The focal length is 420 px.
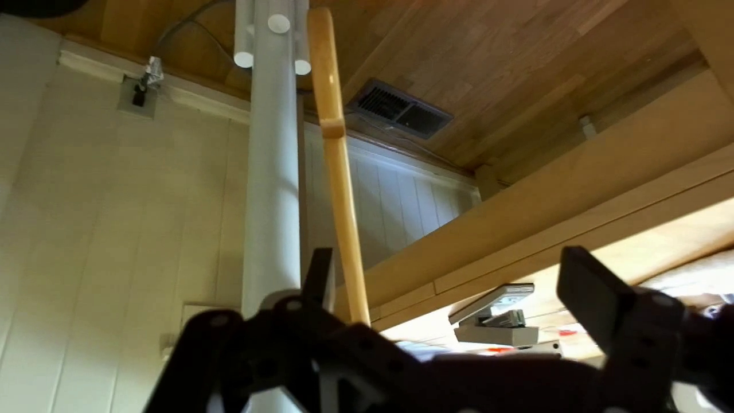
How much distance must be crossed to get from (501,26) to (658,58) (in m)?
0.522

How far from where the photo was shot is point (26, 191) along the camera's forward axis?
764 mm

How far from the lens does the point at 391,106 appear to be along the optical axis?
124.5 centimetres

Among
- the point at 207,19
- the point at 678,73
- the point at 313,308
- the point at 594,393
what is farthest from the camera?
the point at 678,73

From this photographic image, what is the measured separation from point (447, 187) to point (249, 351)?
4.874ft

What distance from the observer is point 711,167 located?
30.3cm

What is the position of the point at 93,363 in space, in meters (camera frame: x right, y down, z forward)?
(-0.471, 0.263, 0.717)

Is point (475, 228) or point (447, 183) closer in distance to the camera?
point (475, 228)

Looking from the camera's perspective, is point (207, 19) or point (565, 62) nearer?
point (207, 19)

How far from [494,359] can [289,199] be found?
0.745ft

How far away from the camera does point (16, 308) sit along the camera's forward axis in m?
0.689

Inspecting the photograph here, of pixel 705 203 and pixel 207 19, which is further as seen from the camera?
pixel 207 19

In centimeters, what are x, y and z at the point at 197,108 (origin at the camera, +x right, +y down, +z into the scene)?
(-43.6, -25.5, 106.5)

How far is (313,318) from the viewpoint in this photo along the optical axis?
0.109 m

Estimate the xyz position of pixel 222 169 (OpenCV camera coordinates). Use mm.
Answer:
(-361, -98, 1032)

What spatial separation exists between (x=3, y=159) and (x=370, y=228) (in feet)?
2.733

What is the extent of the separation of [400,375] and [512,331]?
37.5cm

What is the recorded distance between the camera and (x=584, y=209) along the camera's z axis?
37.9cm

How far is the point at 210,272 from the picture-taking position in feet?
2.972

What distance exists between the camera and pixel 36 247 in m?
0.738

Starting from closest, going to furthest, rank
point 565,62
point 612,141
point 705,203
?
point 705,203, point 612,141, point 565,62

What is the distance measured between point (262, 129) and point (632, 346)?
28.4 centimetres

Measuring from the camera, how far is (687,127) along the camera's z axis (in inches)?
13.00
